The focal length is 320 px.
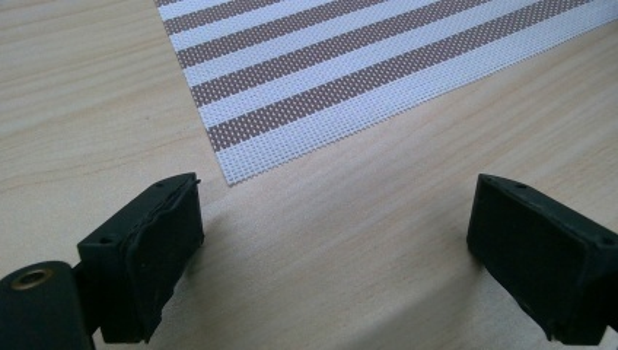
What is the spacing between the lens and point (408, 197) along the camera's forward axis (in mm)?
110

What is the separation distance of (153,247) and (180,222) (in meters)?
0.012

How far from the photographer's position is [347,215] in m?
0.107

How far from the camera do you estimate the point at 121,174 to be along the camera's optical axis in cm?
11.3

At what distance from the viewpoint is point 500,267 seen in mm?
74

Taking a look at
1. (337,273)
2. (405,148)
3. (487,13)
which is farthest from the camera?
(487,13)

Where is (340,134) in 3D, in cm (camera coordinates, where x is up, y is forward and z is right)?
(1.5, 12.1, 1.2)

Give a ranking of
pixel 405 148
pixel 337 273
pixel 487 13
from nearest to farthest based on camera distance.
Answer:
pixel 337 273, pixel 405 148, pixel 487 13

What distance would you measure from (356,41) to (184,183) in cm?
10.3

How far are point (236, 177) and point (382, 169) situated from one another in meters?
0.052

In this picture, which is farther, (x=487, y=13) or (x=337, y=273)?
(x=487, y=13)

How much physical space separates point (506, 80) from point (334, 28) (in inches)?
3.10

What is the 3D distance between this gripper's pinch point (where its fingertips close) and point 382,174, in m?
0.019

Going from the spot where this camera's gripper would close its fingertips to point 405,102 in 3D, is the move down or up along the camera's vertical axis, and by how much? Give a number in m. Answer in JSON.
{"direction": "up", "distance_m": 0.037}

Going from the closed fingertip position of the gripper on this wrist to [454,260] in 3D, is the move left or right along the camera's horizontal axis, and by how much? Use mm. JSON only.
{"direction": "right", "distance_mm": 37}

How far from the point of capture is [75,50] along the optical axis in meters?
0.140

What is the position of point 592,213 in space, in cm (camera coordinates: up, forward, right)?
(-1.3, 10.9, 9.9)

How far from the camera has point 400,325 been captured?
9.2cm

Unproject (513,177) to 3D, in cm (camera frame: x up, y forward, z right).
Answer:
(-0.1, 11.5, 7.5)

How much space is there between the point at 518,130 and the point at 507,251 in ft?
0.237

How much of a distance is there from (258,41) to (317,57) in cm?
2.8

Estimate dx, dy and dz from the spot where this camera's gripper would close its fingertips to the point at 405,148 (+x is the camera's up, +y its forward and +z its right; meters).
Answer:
(0.018, 0.005, 0.027)

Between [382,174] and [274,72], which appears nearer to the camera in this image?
[382,174]

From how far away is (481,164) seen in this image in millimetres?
117

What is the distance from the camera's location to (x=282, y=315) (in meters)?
0.093

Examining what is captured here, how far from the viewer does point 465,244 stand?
10.4cm

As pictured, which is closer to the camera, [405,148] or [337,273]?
[337,273]
